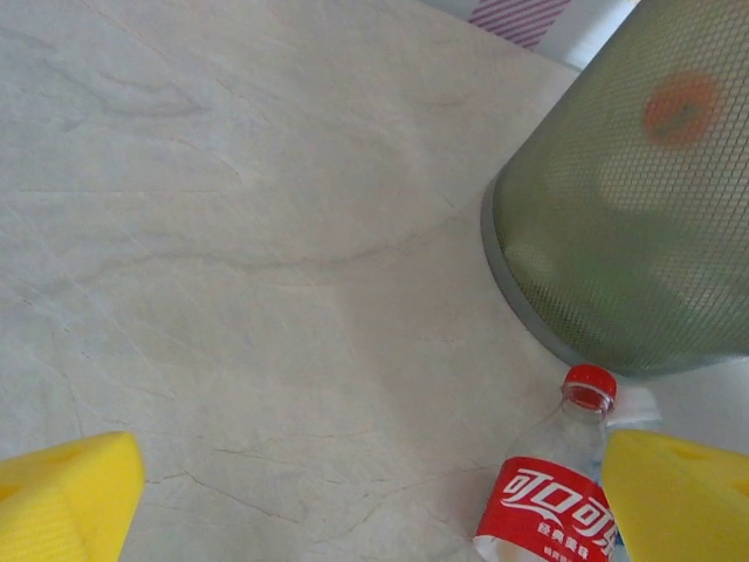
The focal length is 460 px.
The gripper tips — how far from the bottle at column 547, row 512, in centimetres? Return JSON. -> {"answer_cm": 16.9}
